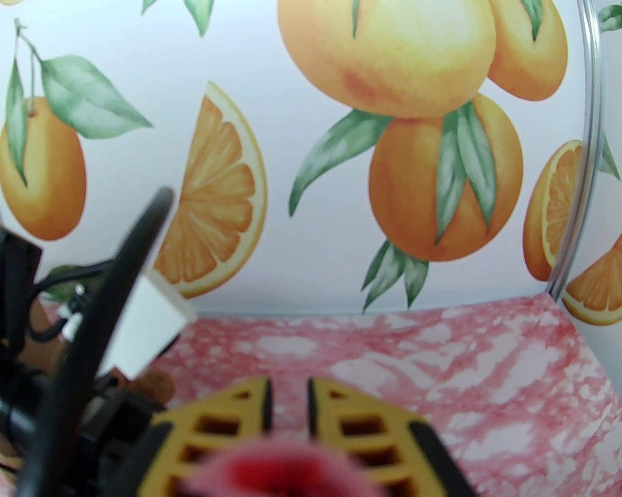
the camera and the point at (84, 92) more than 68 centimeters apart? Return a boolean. False
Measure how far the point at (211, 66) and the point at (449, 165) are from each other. 35.5 centimeters
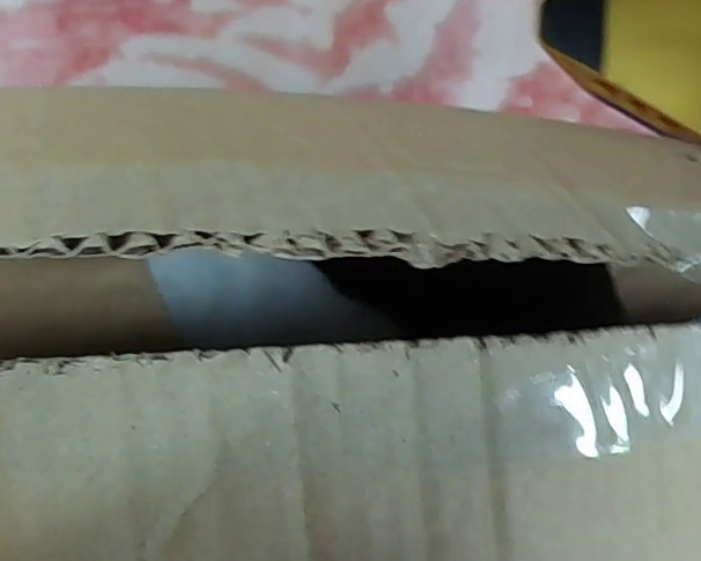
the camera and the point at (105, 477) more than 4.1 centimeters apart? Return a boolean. True
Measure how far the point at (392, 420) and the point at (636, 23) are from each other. 15.1 centimeters
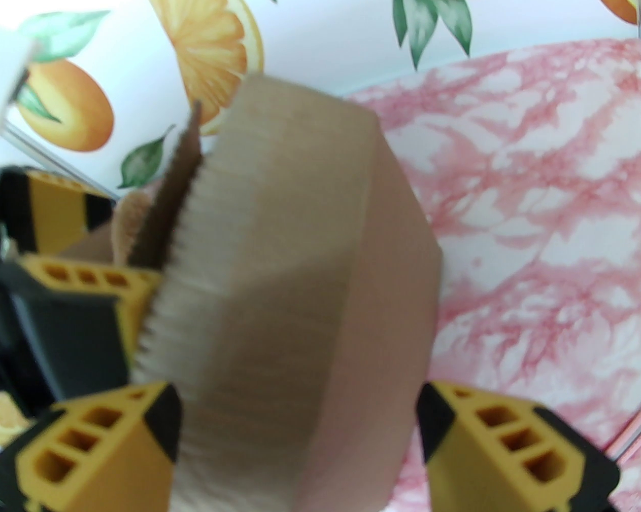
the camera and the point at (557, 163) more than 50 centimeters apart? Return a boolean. False
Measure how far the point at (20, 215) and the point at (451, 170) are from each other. 35.4 centimeters
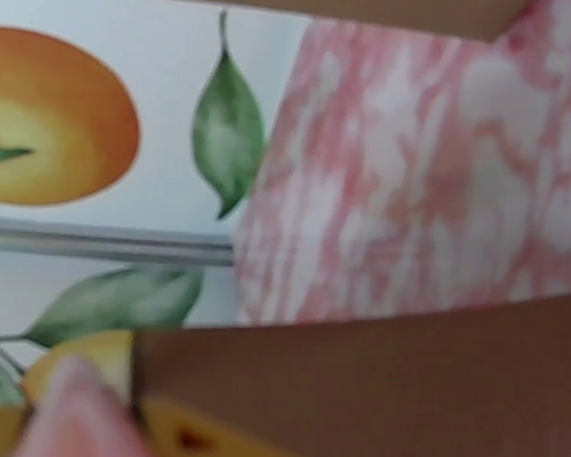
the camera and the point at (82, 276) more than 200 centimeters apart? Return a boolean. False
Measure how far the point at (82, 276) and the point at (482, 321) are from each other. 71.3 centimeters
